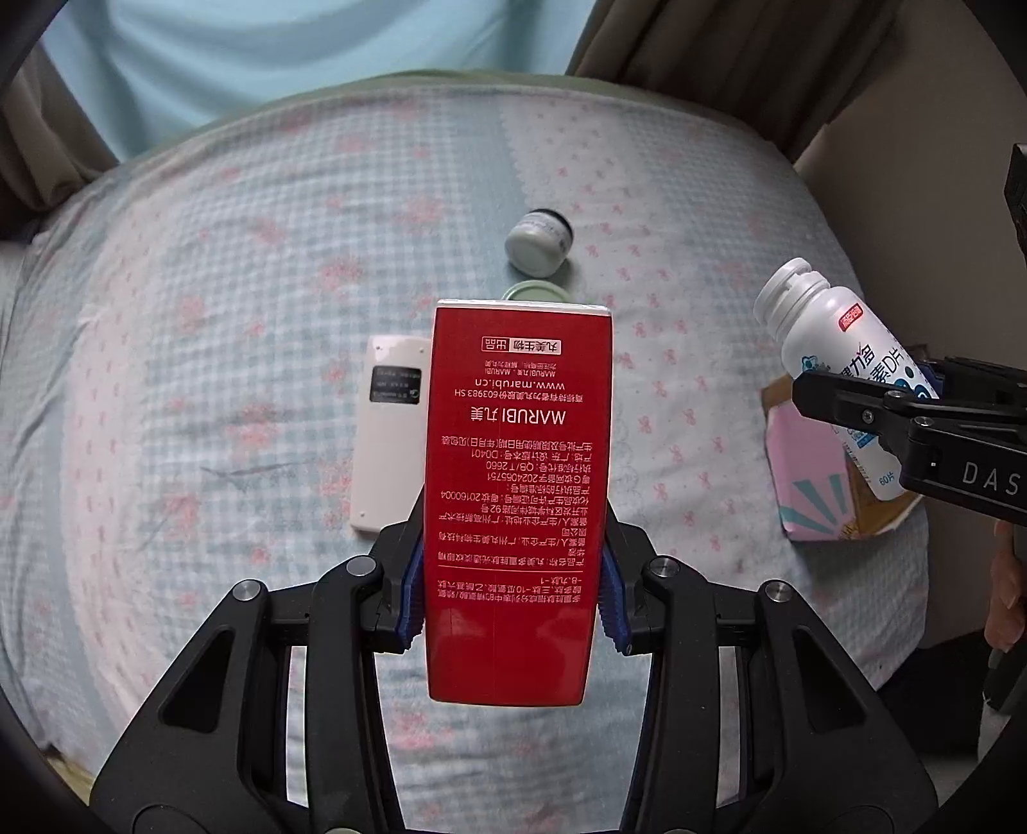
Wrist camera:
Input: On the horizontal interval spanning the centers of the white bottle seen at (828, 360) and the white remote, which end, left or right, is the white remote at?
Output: left
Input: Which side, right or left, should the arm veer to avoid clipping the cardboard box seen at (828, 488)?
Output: left
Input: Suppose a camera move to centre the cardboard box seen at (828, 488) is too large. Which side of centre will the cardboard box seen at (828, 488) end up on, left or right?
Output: left
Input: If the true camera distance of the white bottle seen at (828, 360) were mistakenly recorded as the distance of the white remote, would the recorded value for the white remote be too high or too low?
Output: too low
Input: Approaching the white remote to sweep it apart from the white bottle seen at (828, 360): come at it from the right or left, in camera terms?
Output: right
